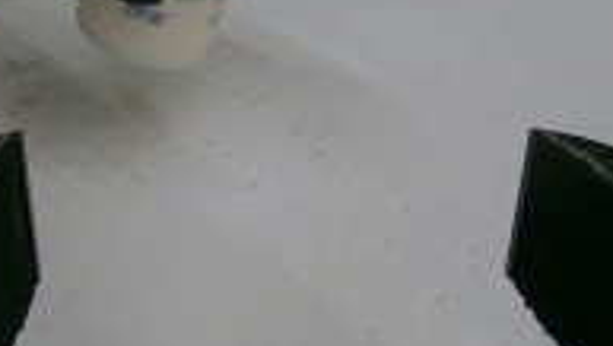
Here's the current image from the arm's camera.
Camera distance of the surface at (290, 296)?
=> 22.0 centimeters
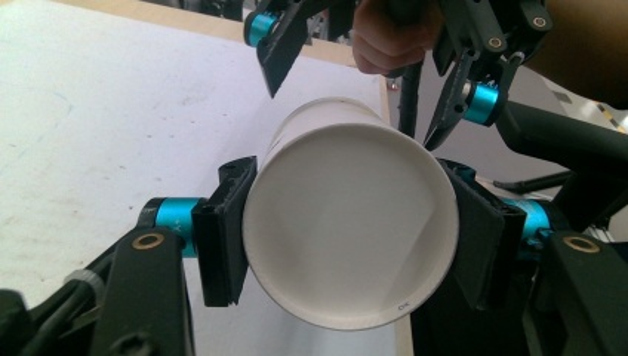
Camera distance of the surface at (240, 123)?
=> 32.7 centimeters
